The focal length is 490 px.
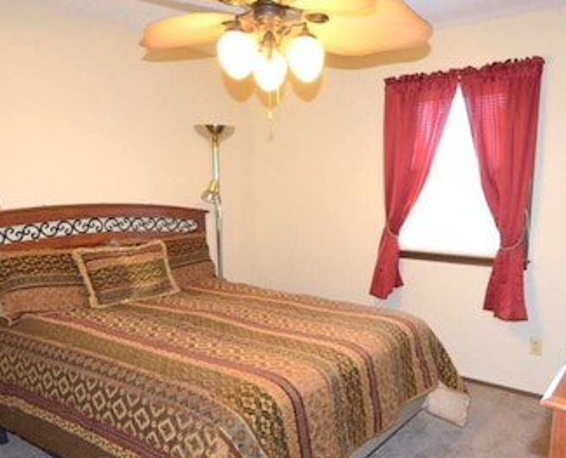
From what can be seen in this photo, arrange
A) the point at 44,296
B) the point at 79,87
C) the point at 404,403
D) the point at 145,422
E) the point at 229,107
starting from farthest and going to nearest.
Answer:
the point at 229,107
the point at 79,87
the point at 44,296
the point at 404,403
the point at 145,422

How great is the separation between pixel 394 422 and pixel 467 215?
1633 mm

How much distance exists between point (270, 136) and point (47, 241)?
6.45 ft

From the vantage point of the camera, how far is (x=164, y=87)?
3.79m

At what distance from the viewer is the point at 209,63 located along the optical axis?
13.4 feet

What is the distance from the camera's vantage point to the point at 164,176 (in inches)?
150

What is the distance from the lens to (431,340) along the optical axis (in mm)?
2531

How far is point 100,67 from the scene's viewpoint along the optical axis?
3.41m

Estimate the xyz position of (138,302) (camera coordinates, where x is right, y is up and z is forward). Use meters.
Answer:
(-0.84, -0.44, 2.94)

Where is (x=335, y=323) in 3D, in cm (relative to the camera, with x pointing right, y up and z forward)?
(27, -48, 242)

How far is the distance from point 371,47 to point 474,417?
2169 mm

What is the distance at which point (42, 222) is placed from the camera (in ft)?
10.3

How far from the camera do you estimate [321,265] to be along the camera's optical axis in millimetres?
4064

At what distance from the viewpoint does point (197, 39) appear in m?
2.08

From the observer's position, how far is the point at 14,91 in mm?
3038

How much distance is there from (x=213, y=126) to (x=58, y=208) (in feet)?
4.08

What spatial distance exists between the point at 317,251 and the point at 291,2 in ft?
8.60

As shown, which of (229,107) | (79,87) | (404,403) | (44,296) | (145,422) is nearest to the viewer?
(145,422)

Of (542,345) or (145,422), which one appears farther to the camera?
(542,345)

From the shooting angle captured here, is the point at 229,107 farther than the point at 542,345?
Yes

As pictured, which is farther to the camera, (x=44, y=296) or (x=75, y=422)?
(x=44, y=296)

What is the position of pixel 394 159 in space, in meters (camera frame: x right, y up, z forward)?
(0.80, 0.48, 3.43)

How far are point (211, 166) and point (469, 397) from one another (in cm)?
264
